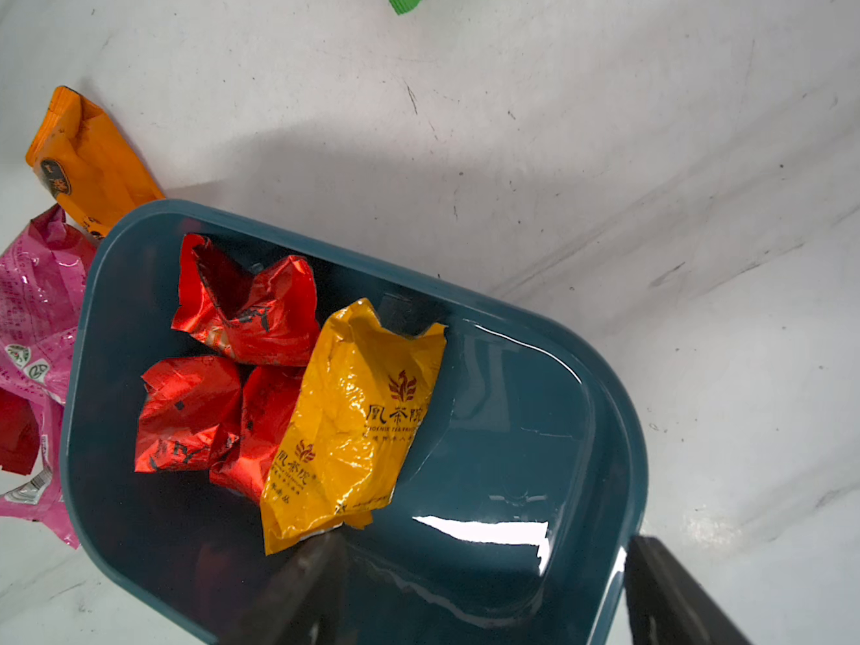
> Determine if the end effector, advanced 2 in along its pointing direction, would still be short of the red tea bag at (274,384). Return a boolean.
True
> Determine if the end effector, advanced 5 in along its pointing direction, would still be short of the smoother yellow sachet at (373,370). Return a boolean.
False
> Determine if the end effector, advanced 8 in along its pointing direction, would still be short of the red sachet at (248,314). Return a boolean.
False
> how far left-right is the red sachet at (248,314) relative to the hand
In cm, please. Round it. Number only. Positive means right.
-11
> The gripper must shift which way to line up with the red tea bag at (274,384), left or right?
left
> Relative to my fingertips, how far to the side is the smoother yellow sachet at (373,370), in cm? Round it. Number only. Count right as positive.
-5
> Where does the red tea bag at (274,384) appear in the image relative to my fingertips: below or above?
Above
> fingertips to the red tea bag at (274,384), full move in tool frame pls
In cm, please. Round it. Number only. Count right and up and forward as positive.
(-11, -4, 12)
